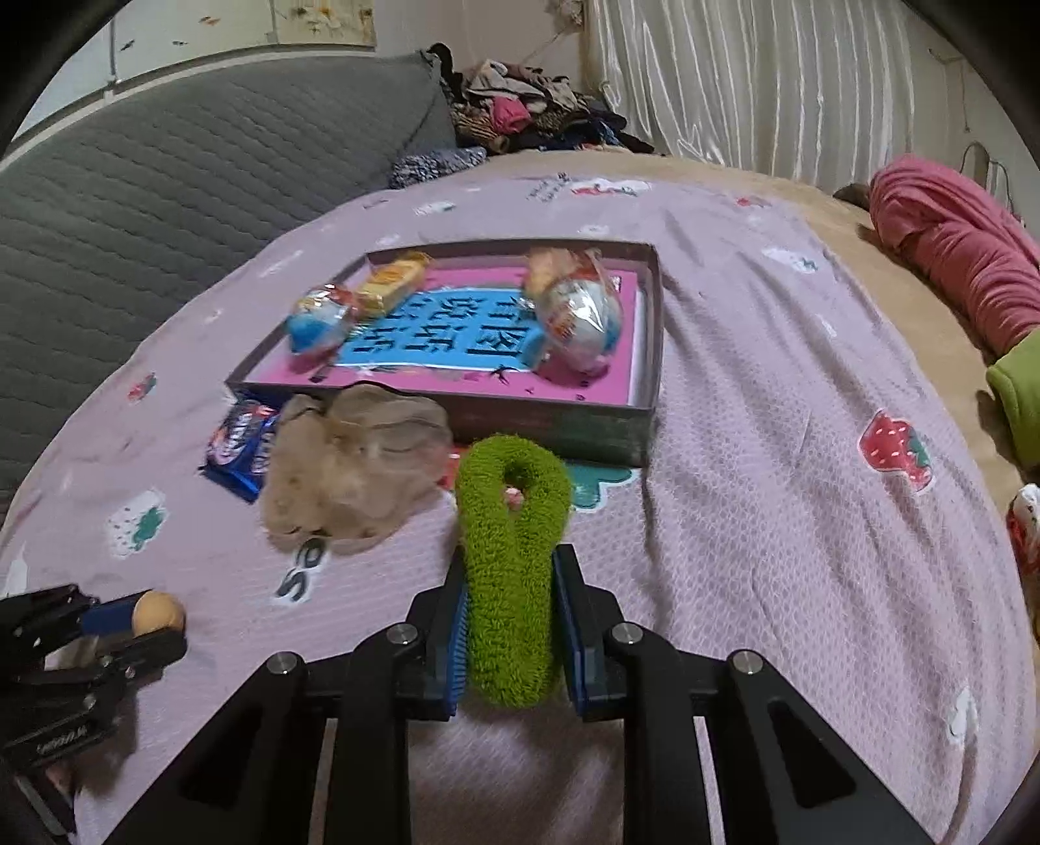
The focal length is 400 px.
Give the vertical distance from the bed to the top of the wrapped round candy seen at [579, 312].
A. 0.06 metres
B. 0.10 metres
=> A.
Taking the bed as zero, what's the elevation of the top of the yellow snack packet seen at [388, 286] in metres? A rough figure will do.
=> 0.04 metres
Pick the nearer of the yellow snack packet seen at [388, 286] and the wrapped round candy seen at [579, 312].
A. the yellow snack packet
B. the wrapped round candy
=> B.
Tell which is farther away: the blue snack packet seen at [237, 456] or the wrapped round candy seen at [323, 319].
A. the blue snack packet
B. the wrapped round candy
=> B.
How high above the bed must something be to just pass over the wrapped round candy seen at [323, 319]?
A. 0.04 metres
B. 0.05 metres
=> B.
